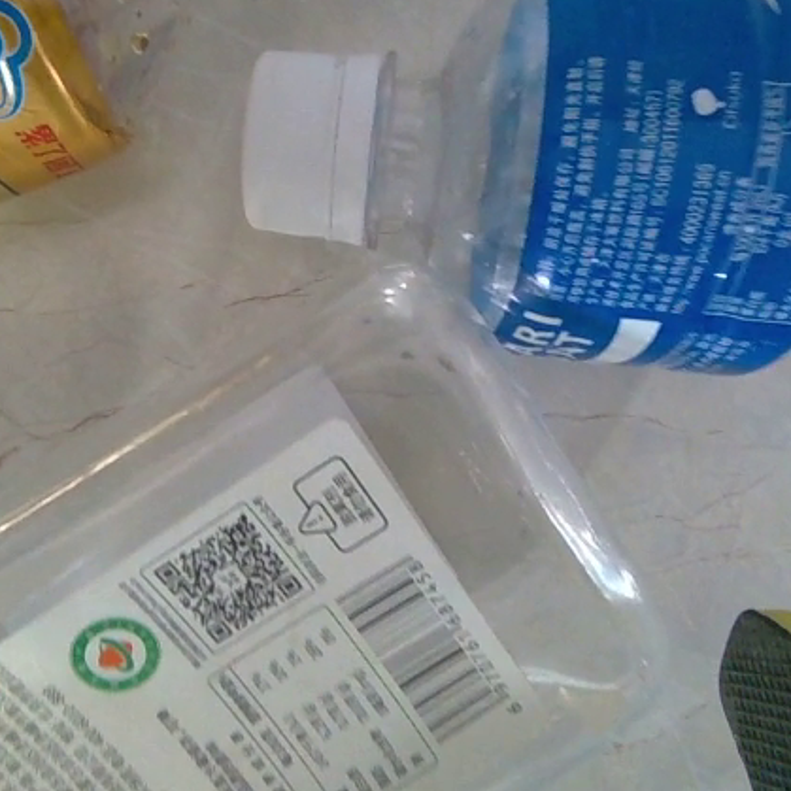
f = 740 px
How far past the fingertips, in the pointing direction, is the qr label at (x=261, y=627)? 1.3 cm
how to center the jaws on the blue-labelled bottle at (x=693, y=167)? left or right, up or down, how much 4.3 cm right, then 5.5 cm up
Tell me the sideways distance I'd have to cover to line up with the qr label at (x=261, y=627). 1.4 cm left
would 1 cm of forward travel leave the gripper short of the blue-labelled bottle at (x=693, y=167)
Answer yes or no. yes
